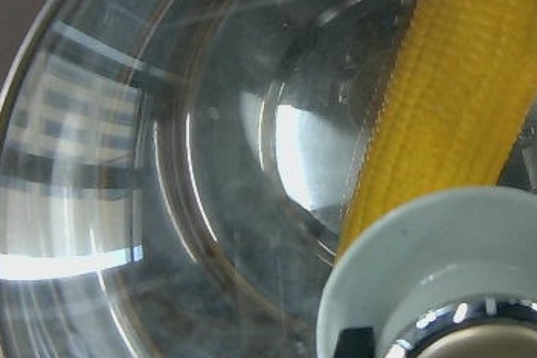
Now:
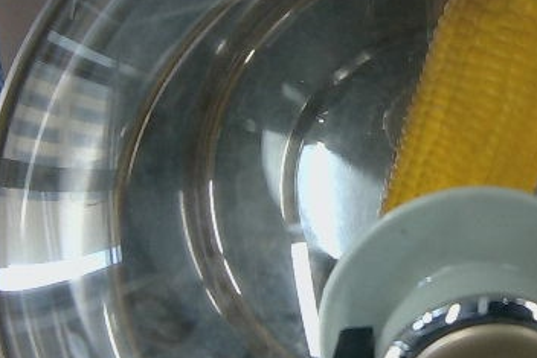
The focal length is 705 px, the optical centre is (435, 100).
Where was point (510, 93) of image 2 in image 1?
[504, 39]
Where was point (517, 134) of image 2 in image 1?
[510, 81]
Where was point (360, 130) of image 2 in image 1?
[337, 81]
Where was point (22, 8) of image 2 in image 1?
out of view
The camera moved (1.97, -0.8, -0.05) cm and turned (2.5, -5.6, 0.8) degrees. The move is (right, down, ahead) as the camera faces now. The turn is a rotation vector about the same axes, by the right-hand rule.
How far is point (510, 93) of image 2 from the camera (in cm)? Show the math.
In image 1: (504, 39)
Lens distortion: small
Without the rotation = (504, 39) rotated by (-2.5, 5.6, -0.8) degrees = (574, 68)
Disparity in x = 574 - 510 = 64 px
Pixels from centre = 574 - 435 = 139 px
Depth = (focal length × move right - pixels from centre × move ahead) / disparity = (705 × 1.97 - 139 × (-0.05)) / 64 = (1388.85 - (-6.95)) / 64 = 1395.8 / 64 = 21.8 cm
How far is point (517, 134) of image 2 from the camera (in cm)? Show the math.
In image 1: (510, 81)
Lens distortion: small
Without the rotation = (510, 81) rotated by (-2.5, 5.6, -0.8) degrees = (581, 110)
Disparity in x = 581 - 517 = 64 px
Pixels from centre = 581 - 435 = 146 px
Depth = (focal length × move right - pixels from centre × move ahead) / disparity = (705 × 1.97 - 146 × (-0.05)) / 64 = (1388.85 - (-7.3)) / 64 = 1396.15 / 64 = 21.8 cm
